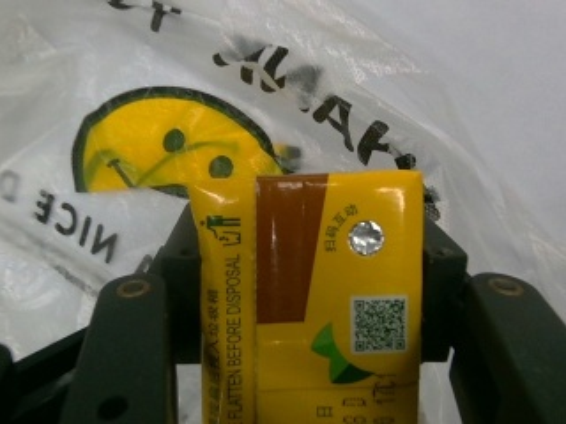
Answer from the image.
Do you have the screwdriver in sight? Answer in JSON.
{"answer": false}
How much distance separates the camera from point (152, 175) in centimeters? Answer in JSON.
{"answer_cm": 18.5}
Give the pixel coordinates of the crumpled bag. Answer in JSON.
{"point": [32, 133]}
